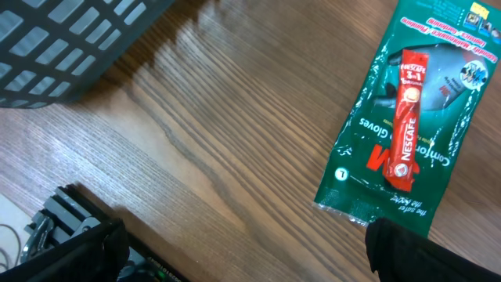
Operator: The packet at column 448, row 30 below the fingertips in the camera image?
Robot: No.
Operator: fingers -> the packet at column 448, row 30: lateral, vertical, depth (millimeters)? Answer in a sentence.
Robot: The fingertips will meet the packet at column 448, row 30 after a gripper-frame move of 225 mm to the right, 60 mm up and 244 mm forward.
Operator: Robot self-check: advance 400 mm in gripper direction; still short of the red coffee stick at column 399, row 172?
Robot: no
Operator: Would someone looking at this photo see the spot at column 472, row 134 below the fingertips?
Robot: No.
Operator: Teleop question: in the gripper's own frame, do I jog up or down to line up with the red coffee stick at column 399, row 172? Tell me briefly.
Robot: It's down.
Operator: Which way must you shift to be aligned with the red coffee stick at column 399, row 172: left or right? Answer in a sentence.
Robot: The red coffee stick at column 399, row 172 is positioned to the gripper's right.
